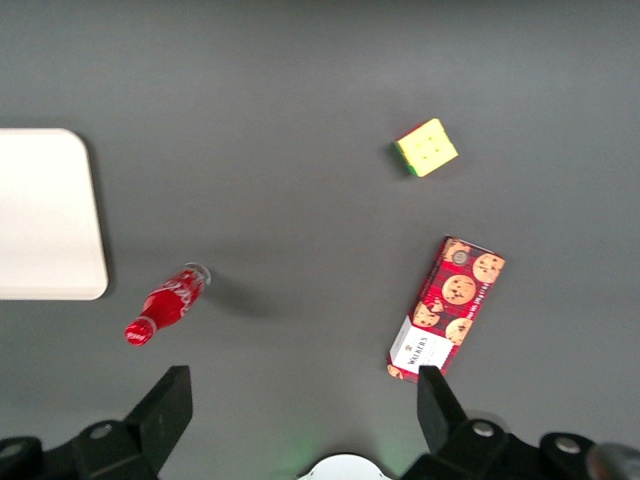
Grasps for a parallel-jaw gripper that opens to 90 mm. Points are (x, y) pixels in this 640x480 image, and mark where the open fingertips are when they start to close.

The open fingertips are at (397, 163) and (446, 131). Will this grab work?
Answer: Yes

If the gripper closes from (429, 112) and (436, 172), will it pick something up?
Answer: Yes

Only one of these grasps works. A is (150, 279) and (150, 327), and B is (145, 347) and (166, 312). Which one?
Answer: B

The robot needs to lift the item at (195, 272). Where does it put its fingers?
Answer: [[127, 308], [168, 336]]

